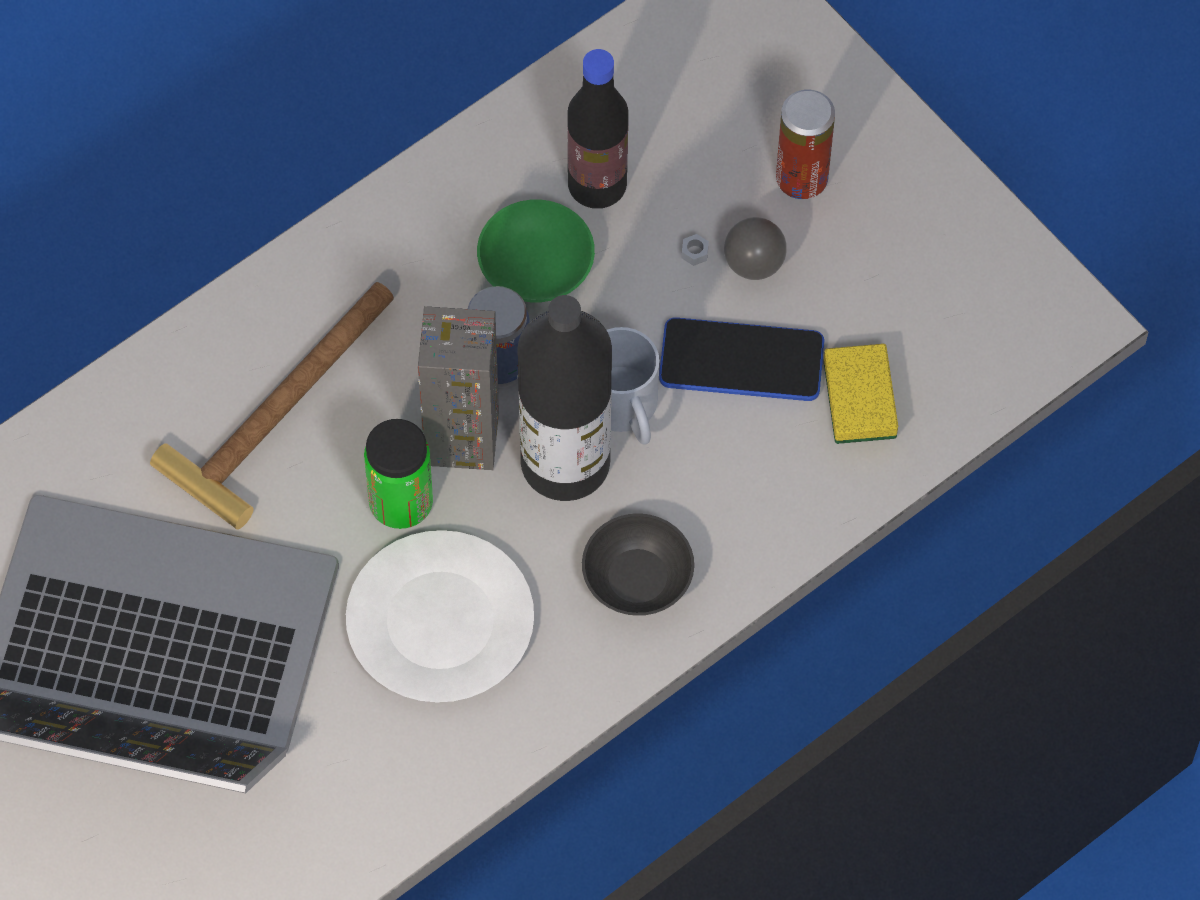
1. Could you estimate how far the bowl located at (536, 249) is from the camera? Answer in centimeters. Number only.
420
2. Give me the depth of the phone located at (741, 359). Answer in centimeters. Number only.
414
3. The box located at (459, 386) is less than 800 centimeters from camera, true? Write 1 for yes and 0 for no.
1
